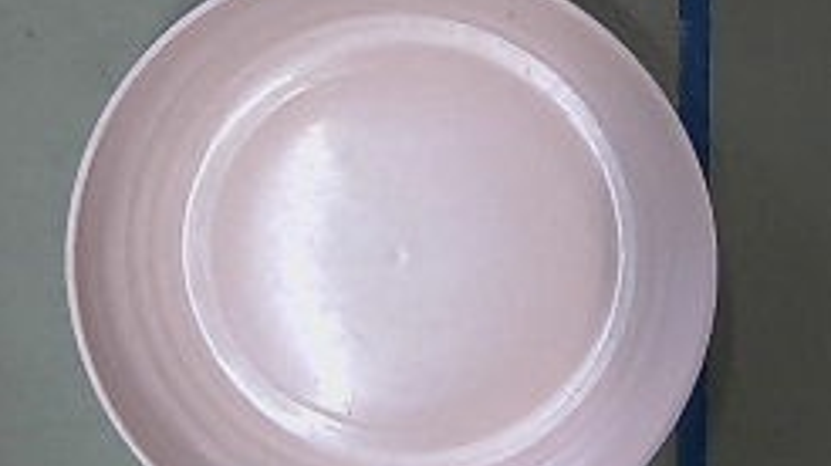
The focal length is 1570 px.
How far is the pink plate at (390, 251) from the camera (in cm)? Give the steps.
Real span: about 20.1 cm
Edges: (69, 263), (714, 263)
Span in the image = 714 - 69 = 645 px
Distance from the camera = focal length * real span / span in the image = 1570 * 20.1 / 645 = 48.9 cm
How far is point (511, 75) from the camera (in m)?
0.496
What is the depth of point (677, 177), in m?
0.484
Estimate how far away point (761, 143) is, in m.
0.502
